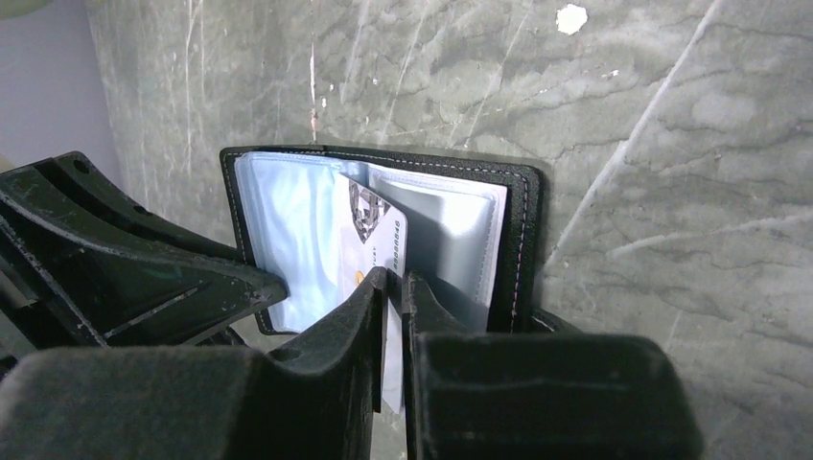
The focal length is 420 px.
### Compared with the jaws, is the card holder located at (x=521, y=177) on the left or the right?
Pretty sure it's right.

